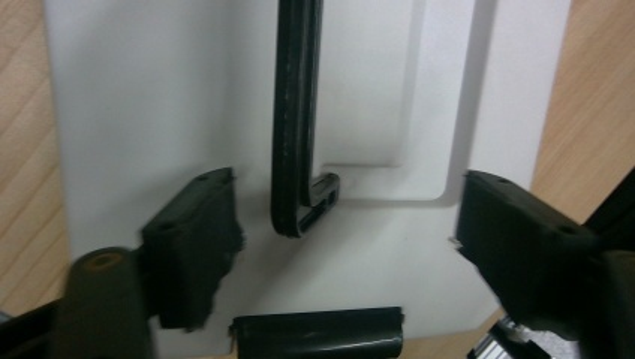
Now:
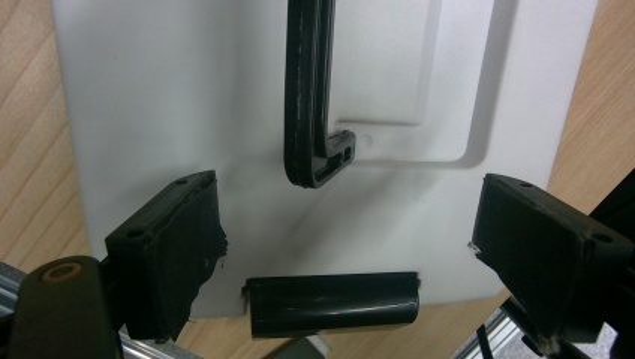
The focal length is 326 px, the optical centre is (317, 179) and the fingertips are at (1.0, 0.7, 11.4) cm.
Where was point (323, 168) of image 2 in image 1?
[308, 215]
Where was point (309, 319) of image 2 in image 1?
[297, 356]
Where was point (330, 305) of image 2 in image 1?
[318, 342]
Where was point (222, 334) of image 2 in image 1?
out of view
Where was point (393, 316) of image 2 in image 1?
[378, 351]
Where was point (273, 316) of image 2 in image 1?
[262, 352]
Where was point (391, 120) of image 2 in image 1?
[374, 161]
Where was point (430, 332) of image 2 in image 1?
out of view
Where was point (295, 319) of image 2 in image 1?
[284, 356]
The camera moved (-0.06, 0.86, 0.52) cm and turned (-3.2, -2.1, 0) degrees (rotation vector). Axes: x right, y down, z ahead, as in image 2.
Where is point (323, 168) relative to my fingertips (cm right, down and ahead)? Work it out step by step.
Match in image 1: (308, 215)
Lens distortion: small
Without the rotation = (308, 215) rotated by (3.2, 2.1, 0) degrees = (320, 197)
Parallax in y = 197 - 168 = 29 px
Pixels from centre = 197 - 179 = 18 px
Depth = (focal length * move down - pixels from centre * move ahead) / parallax = (326 * 0.86 - 18 * 0.52) / 29 = (280.36 - 9.36) / 29 = 271 / 29 = 9.3 cm
Right of the camera = (x - centre x) * depth / focal length = (323 - 317) * 9.3 / 326 = 0.2 cm
Down from the camera = (y - centre y) * depth / focal length = (168 - 179) * 9.3 / 326 = -0.3 cm
From the fingertips = (right, down, depth) - fingertips = (0.2, -0.3, 9.3) - (1.0, 0.7, 11.4) = (-0.8, -1.0, -2.1) cm
Would the fingertips close on that exact spot? maybe
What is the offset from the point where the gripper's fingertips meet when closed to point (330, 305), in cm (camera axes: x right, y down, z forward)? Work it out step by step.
Match in image 1: (318, 342)
Lens distortion: small
Without the rotation = (318, 342) rotated by (3.2, 2.1, 0) degrees = (330, 320)
Parallax in y = 320 - 305 = 15 px
Pixels from centre = 320 - 179 = 141 px
Depth = (focal length * move down - pixels from centre * move ahead) / parallax = (326 * 0.86 - 141 * 0.52) / 15 = (280.36 - 73.32) / 15 = 207.04 / 15 = 13.8 cm
Right of the camera = (x - centre x) * depth / focal length = (330 - 317) * 13.8 / 326 = 0.6 cm
Down from the camera = (y - centre y) * depth / focal length = (305 - 179) * 13.8 / 326 = 5.3 cm
From the fingertips = (right, down, depth) - fingertips = (0.6, 5.3, 13.8) - (1.0, 0.7, 11.4) = (-0.4, 4.6, 2.4) cm
Would the fingertips close on that exact spot? no
